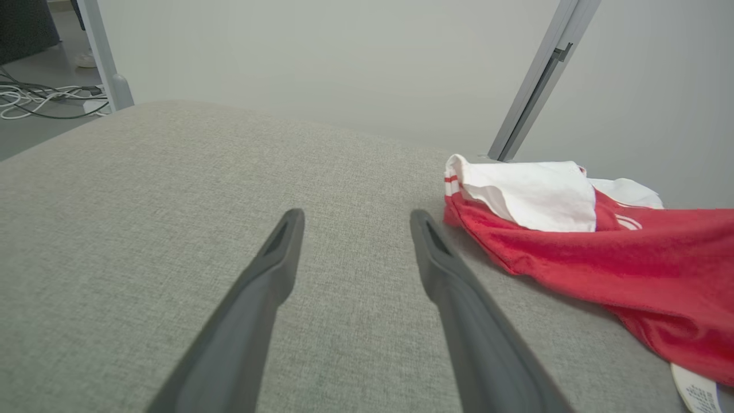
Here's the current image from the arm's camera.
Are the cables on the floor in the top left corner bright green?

No, they're white and black.

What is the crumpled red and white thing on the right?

A piece of clothing

Depth of the garment at (602, 253) from the viewer (millimetres)?

184 mm.

From where this photo was taken, how far away is the point at (309, 249) (millimetres)?

195 mm.

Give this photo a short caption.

A gripper over a grey fabric surface

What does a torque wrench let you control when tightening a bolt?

How much turning force is applied

